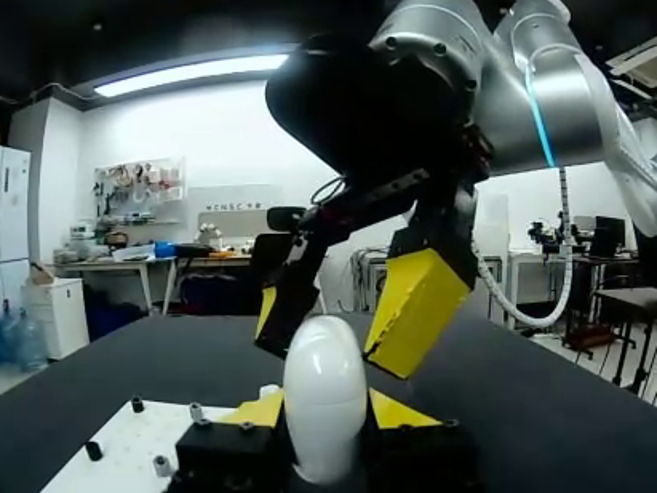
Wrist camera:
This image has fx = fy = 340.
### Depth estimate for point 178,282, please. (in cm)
Roughly 261.1 centimetres.

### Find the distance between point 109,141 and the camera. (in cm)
The camera is 302.5 centimetres from point 109,141.

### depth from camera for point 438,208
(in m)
0.121 metres from the camera.

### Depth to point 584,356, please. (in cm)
About 197.7 centimetres from the camera.

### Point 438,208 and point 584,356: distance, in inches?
It comes to 111.4 inches.

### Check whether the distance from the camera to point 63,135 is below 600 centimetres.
yes

